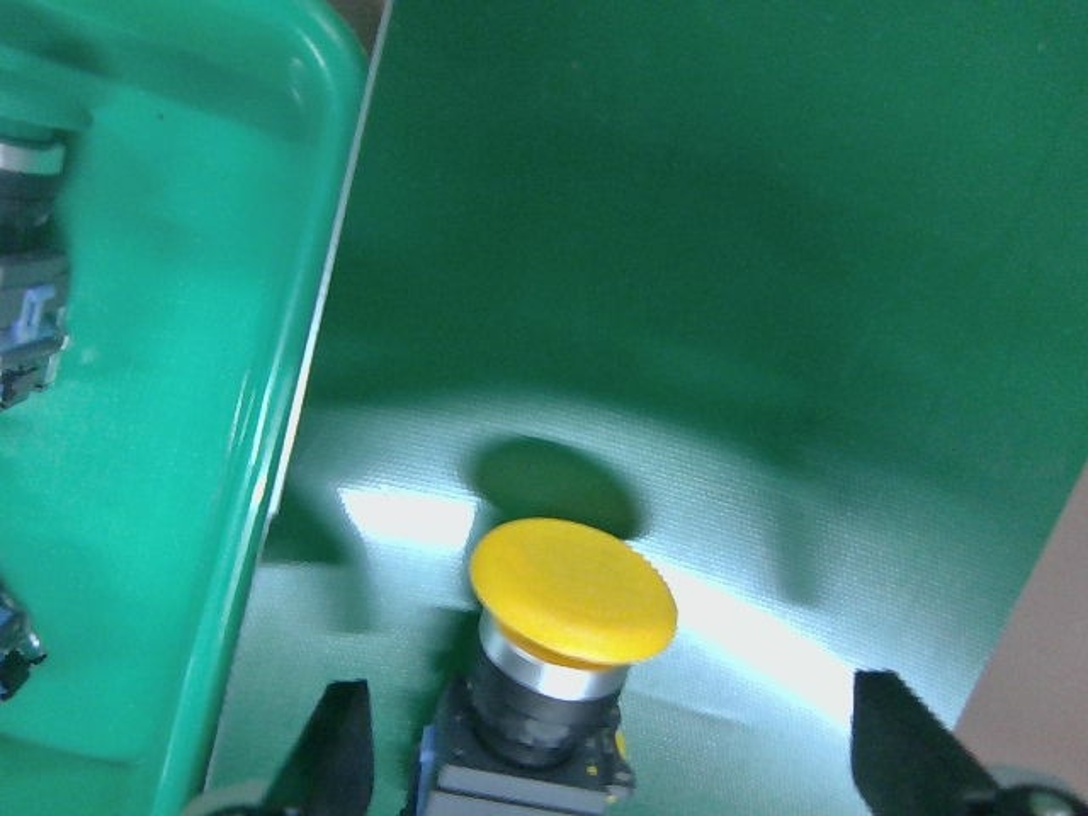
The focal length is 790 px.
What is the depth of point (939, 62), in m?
0.136
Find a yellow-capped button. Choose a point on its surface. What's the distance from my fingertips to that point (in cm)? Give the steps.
Where the fingertips would meet: pixel (605, 692), depth ≈ 16.0 cm
Yellow-capped button: pixel (575, 595), depth ≈ 14.0 cm
Forward = object depth − fingertip depth = 14.0 − 16.0 = -2.0 cm
Right of the fingertips ≈ -0.7 cm
Down from the fingertips ≈ -2.4 cm
Total distance = √(forward² + right² + down²) = √((-2.0)² + (-0.7)² + (-2.4)²) = 3.2 cm
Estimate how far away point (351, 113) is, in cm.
17.5
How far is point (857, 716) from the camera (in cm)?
14.2
